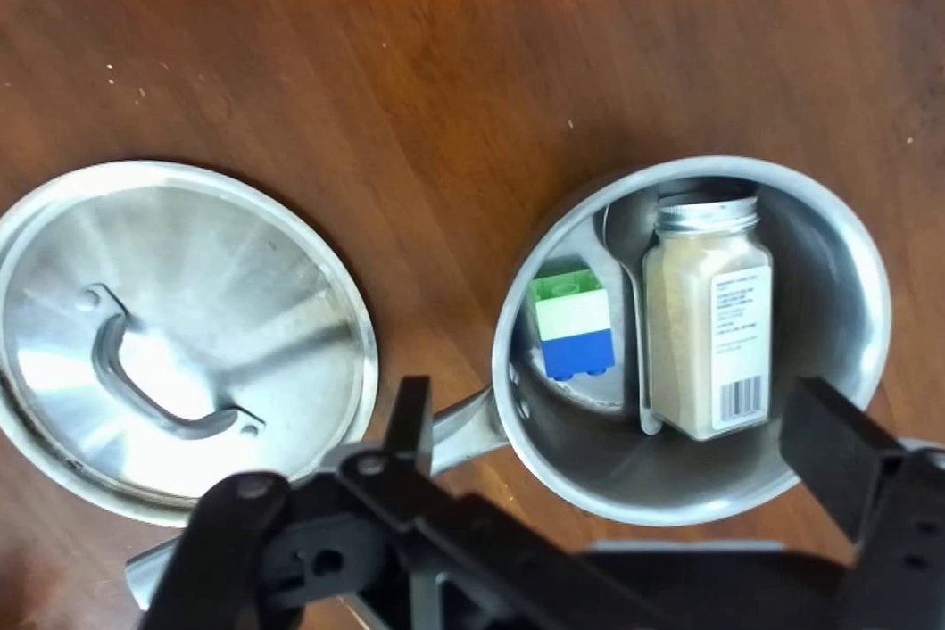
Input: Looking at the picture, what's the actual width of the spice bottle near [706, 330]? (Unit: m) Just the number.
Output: 0.054
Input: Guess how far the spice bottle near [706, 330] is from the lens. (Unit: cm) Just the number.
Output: 27.4
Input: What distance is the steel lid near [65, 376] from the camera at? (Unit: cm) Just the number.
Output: 32.8
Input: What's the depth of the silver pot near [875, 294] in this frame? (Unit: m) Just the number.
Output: 0.249
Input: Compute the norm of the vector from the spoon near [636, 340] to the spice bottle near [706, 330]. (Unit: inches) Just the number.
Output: 1.7
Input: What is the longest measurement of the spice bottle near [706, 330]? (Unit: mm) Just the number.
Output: 102
